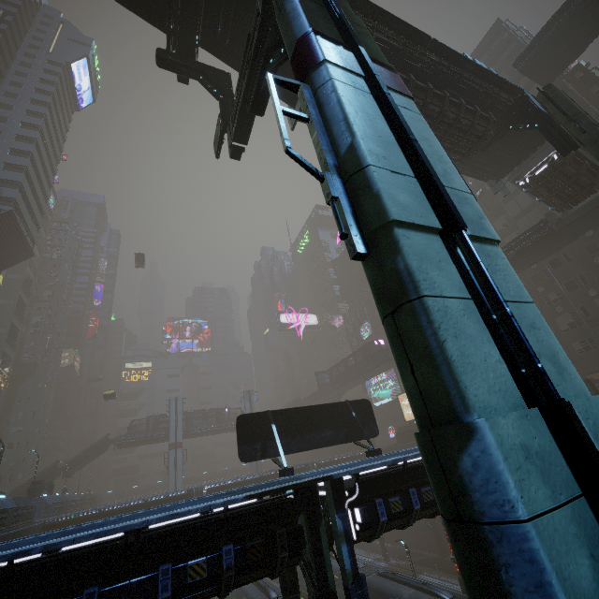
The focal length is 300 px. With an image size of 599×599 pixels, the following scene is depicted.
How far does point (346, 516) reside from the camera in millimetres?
8469

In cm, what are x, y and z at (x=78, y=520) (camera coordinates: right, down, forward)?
(-2008, 2008, 2717)

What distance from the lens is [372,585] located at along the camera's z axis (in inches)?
808

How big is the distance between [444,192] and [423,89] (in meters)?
16.3

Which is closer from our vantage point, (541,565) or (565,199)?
(541,565)

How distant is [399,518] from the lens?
9258mm

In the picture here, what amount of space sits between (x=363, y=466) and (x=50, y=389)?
3589 inches

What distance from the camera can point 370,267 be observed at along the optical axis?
135 inches

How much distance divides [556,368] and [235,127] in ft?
43.0

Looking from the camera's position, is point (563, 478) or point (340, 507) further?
point (340, 507)

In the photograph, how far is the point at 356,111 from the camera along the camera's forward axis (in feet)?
14.1

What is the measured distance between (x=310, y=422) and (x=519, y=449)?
13916 millimetres

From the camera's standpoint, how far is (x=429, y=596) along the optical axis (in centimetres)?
2658

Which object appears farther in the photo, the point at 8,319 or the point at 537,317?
the point at 8,319

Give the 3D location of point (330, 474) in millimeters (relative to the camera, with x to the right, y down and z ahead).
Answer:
(846, 4738, 8086)

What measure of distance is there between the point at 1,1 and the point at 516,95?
77833 mm

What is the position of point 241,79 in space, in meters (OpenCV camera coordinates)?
(-2.33, -8.78, 11.93)

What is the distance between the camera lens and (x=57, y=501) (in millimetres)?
32375

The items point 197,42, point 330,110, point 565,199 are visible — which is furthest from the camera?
point 565,199

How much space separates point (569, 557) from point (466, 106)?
21.4 m

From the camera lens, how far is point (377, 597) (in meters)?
20.3

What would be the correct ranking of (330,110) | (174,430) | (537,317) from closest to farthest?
(537,317) → (330,110) → (174,430)

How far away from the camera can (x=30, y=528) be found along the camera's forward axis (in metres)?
23.6
